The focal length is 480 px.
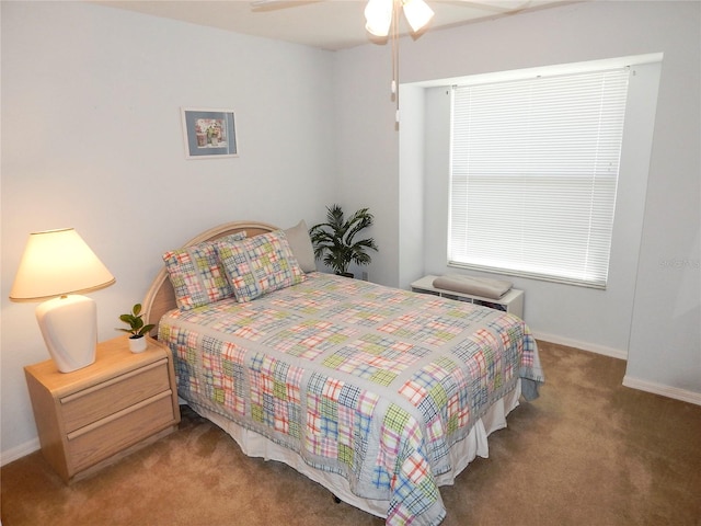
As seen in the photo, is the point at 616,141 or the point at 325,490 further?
the point at 616,141

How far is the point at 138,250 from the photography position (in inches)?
122

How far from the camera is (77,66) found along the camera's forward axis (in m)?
2.69

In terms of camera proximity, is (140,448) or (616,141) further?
(616,141)

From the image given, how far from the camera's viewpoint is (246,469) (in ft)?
8.21

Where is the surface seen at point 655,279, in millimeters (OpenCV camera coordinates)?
(1903, 106, 2967)

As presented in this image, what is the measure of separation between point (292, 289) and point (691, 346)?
8.45ft

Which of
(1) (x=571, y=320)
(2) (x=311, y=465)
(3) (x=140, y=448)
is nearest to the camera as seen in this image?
(2) (x=311, y=465)

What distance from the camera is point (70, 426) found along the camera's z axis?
7.66 ft

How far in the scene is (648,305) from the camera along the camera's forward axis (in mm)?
3023

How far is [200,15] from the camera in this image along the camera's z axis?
3.02 metres

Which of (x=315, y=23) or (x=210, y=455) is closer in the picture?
(x=210, y=455)

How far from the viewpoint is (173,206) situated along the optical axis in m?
3.27

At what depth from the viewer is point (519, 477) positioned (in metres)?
2.38

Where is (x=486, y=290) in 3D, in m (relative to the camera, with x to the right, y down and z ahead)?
(1.10, 0.23, 3.84)

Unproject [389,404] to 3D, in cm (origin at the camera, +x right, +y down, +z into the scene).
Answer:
(16, 59, 198)

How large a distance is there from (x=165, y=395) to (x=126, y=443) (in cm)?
31

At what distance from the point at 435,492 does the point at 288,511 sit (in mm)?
740

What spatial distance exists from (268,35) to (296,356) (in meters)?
2.55

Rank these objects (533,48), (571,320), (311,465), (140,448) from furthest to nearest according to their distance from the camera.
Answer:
(571,320), (533,48), (140,448), (311,465)

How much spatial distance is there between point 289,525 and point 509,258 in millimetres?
2884

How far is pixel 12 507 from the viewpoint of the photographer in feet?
7.49

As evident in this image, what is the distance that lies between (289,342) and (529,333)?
1.44 meters
